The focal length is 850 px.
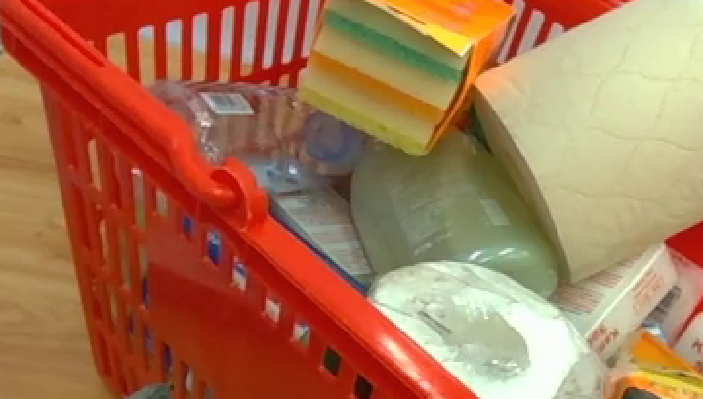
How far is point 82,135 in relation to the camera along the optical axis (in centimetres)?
33.3

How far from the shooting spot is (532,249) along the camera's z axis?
40.1cm

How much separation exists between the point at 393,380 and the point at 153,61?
238mm

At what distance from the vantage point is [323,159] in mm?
476

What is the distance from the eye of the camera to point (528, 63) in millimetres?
399

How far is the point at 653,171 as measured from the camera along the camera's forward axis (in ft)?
1.230

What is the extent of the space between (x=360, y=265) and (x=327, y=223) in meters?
0.033

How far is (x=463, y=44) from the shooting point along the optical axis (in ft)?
1.230

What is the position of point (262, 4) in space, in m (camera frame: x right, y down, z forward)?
(-0.044, -0.097, 0.444)

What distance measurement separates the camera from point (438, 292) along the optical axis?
351 mm

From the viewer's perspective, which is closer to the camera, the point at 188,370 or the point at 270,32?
the point at 188,370

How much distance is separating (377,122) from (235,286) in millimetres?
139

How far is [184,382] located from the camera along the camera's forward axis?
39.0 cm

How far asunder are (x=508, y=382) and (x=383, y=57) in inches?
6.33

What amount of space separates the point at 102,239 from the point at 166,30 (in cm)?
10.2

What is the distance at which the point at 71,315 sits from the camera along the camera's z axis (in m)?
0.530

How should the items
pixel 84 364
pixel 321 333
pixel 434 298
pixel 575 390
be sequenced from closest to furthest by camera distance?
pixel 321 333 → pixel 575 390 → pixel 434 298 → pixel 84 364

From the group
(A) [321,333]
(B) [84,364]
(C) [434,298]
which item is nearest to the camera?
(A) [321,333]

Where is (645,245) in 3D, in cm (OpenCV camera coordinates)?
(14.5, 2.3, 40.7)

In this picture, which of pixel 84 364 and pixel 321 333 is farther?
pixel 84 364

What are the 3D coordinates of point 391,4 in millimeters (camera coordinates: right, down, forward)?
(18, -84, 385)

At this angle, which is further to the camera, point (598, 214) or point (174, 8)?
point (174, 8)

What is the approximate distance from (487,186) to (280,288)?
0.168 metres
